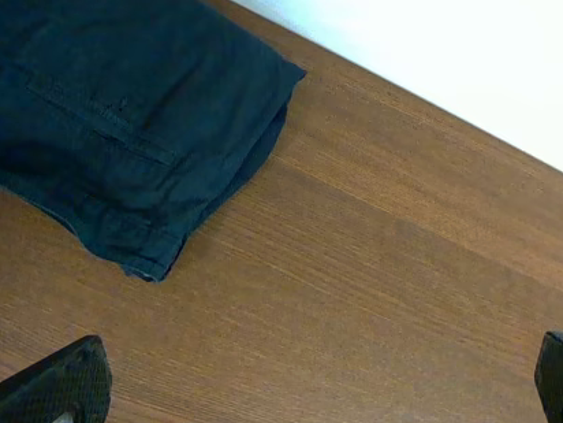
Left or right of the claw is the navy shorts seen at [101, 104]?
Left.
Where along the depth axis is the navy shorts, counting from the camera?
36.9 centimeters.
